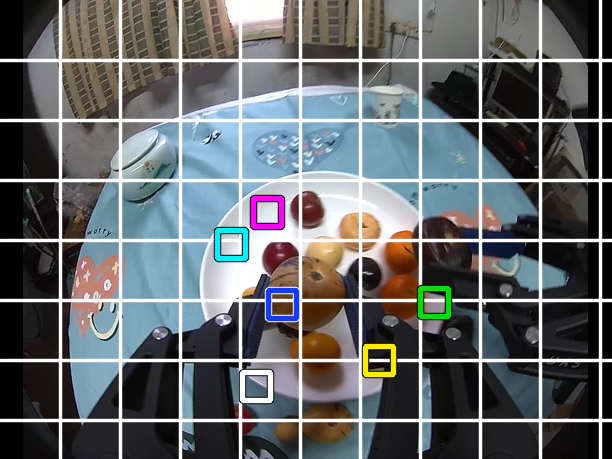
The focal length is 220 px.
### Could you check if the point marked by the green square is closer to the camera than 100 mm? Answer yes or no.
No.

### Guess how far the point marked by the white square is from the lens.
Roughly 160 mm.

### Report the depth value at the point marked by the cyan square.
Roughly 236 mm.

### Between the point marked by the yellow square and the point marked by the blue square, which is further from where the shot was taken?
The point marked by the blue square.

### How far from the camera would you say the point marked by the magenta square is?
Roughly 262 mm.

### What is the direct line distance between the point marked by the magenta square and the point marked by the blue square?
Roughly 176 mm.

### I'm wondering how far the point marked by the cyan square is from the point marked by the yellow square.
Roughly 206 mm.

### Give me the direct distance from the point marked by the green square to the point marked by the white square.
Roughly 194 mm.

